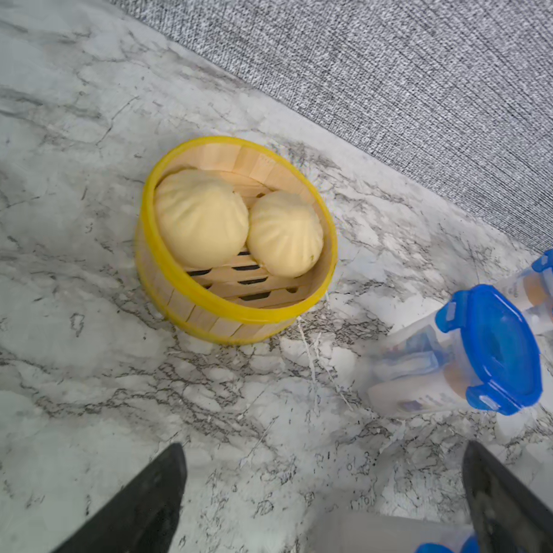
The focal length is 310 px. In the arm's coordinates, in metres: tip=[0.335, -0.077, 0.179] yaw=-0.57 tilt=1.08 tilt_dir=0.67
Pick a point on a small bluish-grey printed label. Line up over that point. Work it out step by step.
Small bluish-grey printed label: pixel (411, 406)
Spot straight below the gripper: (197, 463)
Gap right in the image ≈ 0.162 m
Gap up in the image ≈ 0.040 m
Image right, in the arm's axes = (cos(yaw), sin(yaw)) = (cos(-0.57), sin(-0.57)) = (0.842, -0.540)
Image up, in the arm's axes = (-sin(yaw), cos(yaw)) = (0.540, 0.842)
Move = gap right · image right + gap up · image up = 0.162 · (0.842, -0.540) + 0.040 · (0.540, 0.842) = (0.158, -0.054) m
New position = tip + move = (0.335, -0.077) + (0.158, -0.054) = (0.493, -0.131) m
Distance to move = √(0.158² + (-0.054)²) = 0.167 m
Already lined up (within 0.02 m)? 0.167 ≥ 0.02, so no
